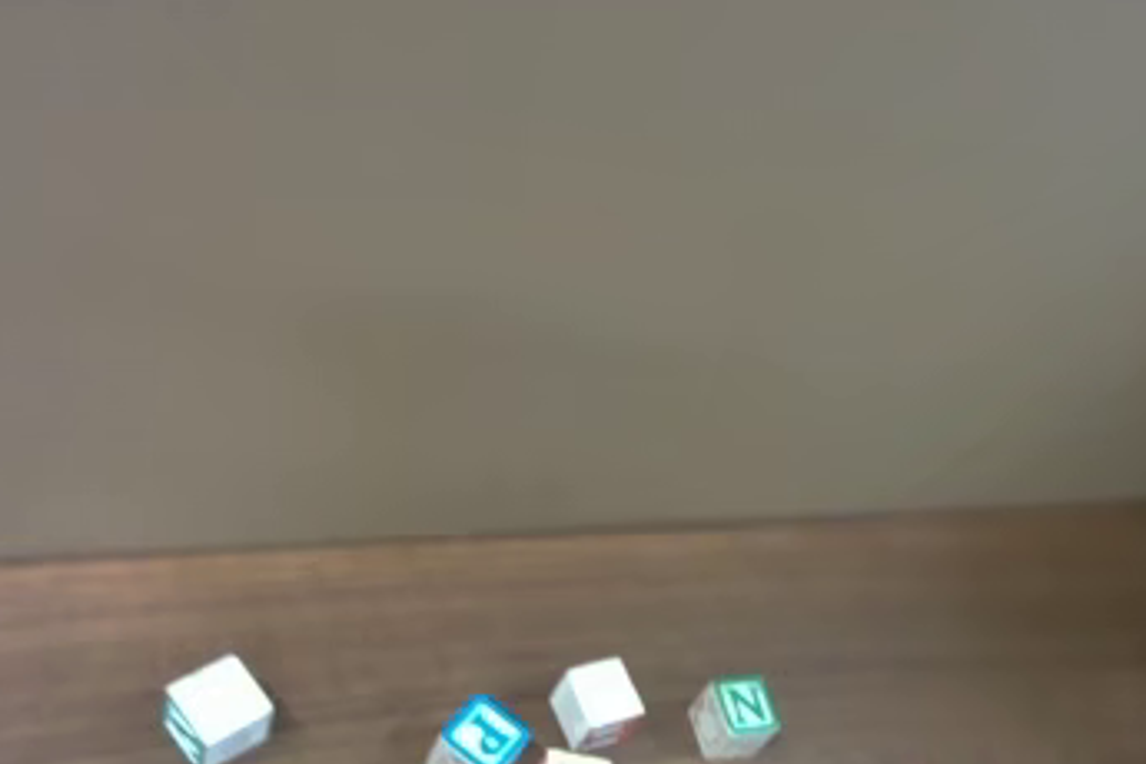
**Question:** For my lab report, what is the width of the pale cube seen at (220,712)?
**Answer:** 0.041 meters

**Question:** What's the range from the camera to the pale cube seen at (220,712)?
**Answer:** 0.434 meters

